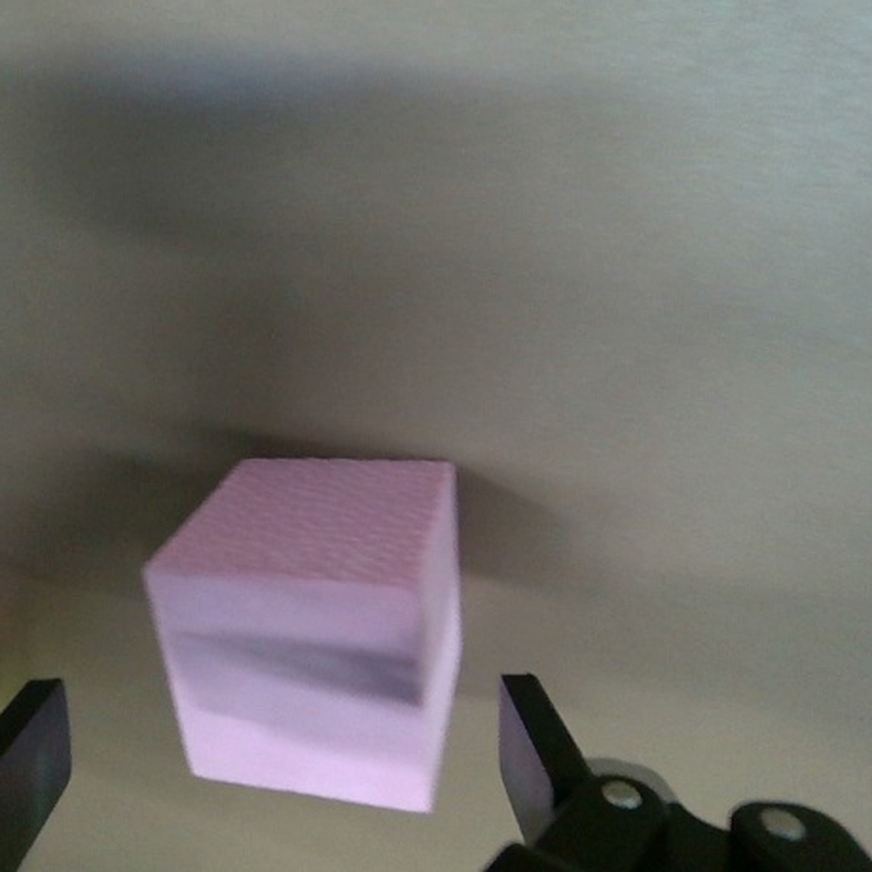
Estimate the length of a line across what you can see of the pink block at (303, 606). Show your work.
Physical span ≈ 8.3 cm
Edge pixels: (303, 459), (303, 793)
Apparent span = 793 - 459 = 334 px
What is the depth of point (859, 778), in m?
0.199
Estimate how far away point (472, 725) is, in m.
0.229
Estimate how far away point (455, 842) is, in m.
0.253
